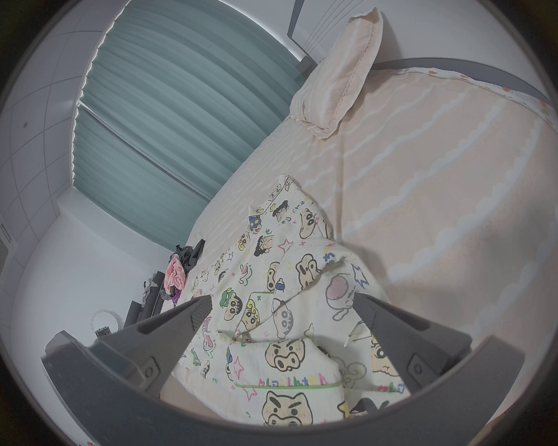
Prompt: I want to know how far the spot at pixel 217,175 is from the camera. Report lengths in cm.
Response: 158.3

Prompt: What depth does the camera see the spot at pixel 179,163 at in cm?
Response: 142.9

Prompt: Tell me the distance from the camera to the spot at pixel 302,116. Report lengths in cm.
Response: 49.2

Prompt: Estimate the camera's range to the spot at pixel 214,191. Report lengths in cm.
Response: 170.5

Prompt: Please verify whether the lens is less than 15 cm from the spot at pixel 349,106.
Response: no

Prompt: How far is it from the spot at pixel 214,191 over to the spot at pixel 353,246 in cm?
Response: 181.1

